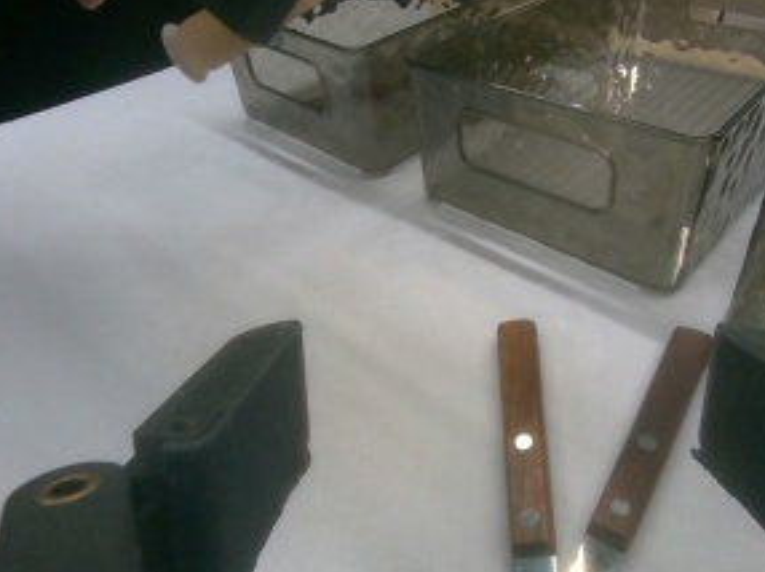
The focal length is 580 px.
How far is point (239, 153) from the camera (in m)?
0.386
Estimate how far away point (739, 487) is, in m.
0.092
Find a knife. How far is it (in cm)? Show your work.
Pixel: (629, 485)
Edge pixels: (610, 473), (651, 491)
Span in the image = √((651 − 610)² + (491 − 473)²) = 45 px
True span ≈ 1.4 cm
Depth = focal length × true span / span in the image = 580 × 1.4 / 45 = 18.0 cm
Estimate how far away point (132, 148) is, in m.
0.401
